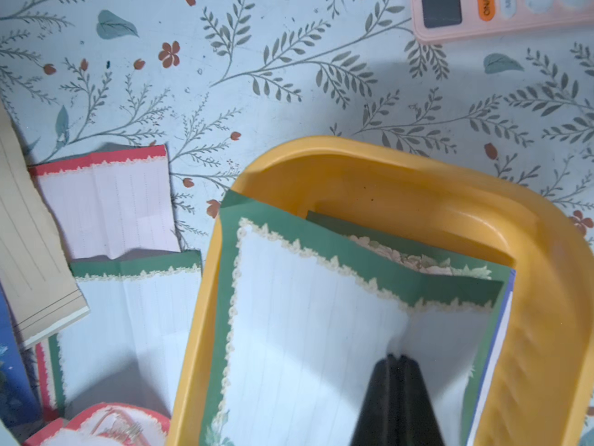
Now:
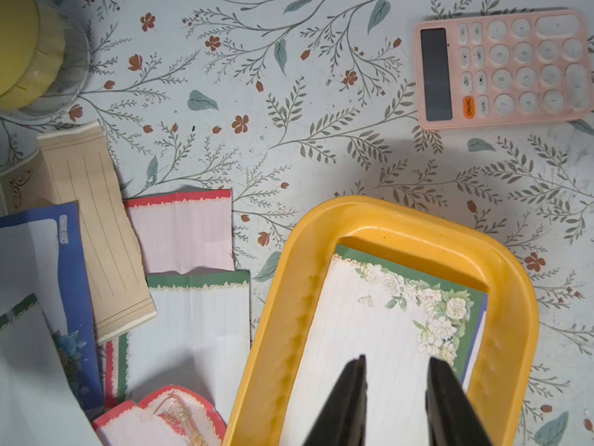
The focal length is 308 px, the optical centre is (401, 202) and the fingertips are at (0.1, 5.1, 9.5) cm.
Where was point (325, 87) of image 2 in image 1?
out of view
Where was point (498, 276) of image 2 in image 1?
[531, 244]
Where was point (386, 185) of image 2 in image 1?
[372, 128]
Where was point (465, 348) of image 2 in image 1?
[485, 342]
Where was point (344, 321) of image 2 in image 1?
[318, 314]
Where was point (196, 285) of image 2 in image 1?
[130, 272]
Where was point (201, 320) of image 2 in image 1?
[142, 315]
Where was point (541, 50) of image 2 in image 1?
out of view
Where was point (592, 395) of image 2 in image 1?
out of view
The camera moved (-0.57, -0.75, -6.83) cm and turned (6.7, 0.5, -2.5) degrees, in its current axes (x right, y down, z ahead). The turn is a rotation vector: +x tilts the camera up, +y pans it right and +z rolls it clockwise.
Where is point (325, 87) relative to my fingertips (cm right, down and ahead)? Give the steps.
In image 1: out of view, so can't triangulate
Estimated depth ≈ 27.6 cm
Right of the camera ≈ -6.8 cm
Down from the camera ≈ -9.6 cm
Offset = (right, down, depth) - fingertips = (-6.8, -9.6, 27.6) - (0.1, 5.1, 9.5) = (-6.9, -14.7, 18.1) cm
Would closing now pinch that exact spot? no
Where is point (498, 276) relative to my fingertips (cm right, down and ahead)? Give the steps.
In image 1: (531, 244)
Lens distortion: small
Corrected for the turn = (531, 244) rotated by (-6.7, -0.5, 2.5) degrees = (528, 287)
Disparity in x = 528 - 498 = 30 px
Pixels from centre = 528 - 401 = 127 px
Depth = (focal length * move right - pixels from centre * move ahead) / disparity = (308 * (-0.57) - 127 * (-6.83)) / 30 = (-175.56 - (-867.41)) / 30 = 691.85 / 30 = 23.1 cm
Right of the camera ≈ 7.3 cm
Down from the camera ≈ 5.1 cm
Offset = (right, down, depth) - fingertips = (7.3, 5.1, 23.1) - (0.1, 5.1, 9.5) = (7.2, 0.0, 13.6) cm
Would closing now pinch that exact spot? no
